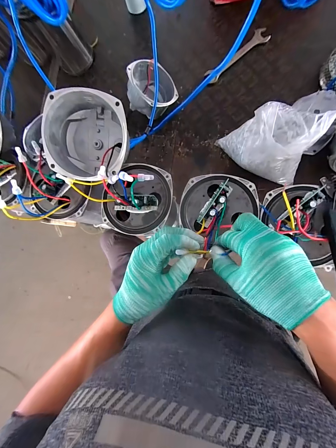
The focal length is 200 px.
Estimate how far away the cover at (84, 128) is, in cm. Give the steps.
Edge pixels: (83, 87), (83, 181)
Actual span ≈ 16.3 cm
Span in the image = 181 - 87 = 94 px
Distance = focal length × actual span / span in the image = 200 × 16.3 / 94 = 34.7 cm
